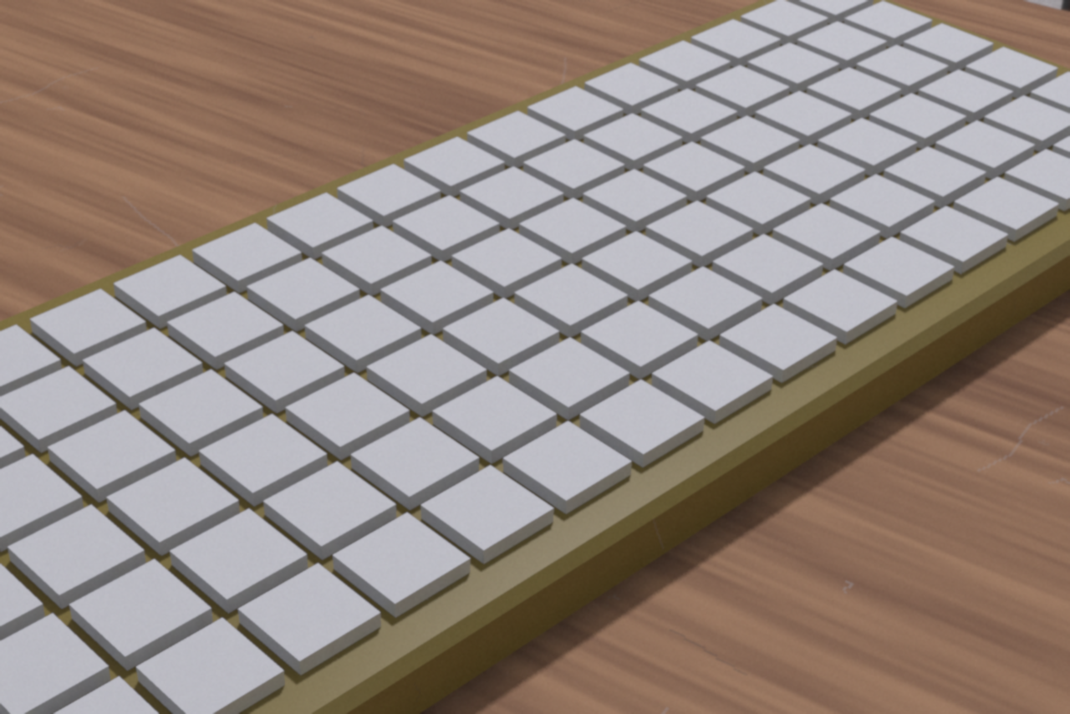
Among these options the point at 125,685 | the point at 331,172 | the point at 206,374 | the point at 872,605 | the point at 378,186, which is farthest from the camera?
the point at 331,172

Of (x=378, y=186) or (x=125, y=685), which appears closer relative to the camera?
(x=125, y=685)

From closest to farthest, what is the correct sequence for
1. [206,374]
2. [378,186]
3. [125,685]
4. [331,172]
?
[125,685] < [206,374] < [378,186] < [331,172]

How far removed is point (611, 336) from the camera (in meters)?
0.355

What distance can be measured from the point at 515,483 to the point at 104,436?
75mm

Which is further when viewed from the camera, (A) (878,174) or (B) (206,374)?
(A) (878,174)

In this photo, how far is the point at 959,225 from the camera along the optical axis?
39.0 centimetres

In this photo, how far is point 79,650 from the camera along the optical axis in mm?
283

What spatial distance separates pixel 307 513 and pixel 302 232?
93mm

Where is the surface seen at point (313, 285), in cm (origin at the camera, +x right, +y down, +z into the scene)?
(-4.4, -1.4, 36.9)

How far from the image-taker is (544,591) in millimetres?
303

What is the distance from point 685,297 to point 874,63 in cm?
12.0

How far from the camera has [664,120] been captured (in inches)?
16.87

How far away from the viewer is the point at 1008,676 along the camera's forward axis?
30.4 centimetres

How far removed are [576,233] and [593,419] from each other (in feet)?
0.214

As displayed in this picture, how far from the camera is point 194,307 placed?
1.197ft

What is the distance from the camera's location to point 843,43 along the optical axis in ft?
1.521

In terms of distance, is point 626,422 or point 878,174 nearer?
point 626,422

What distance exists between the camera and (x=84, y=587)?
296 millimetres

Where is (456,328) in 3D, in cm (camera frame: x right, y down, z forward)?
(-1.5, -0.6, 35.7)

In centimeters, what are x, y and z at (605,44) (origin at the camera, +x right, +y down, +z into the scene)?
(1.9, -8.5, 50.1)

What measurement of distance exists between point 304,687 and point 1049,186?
21.2cm

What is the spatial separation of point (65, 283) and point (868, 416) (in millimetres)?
175
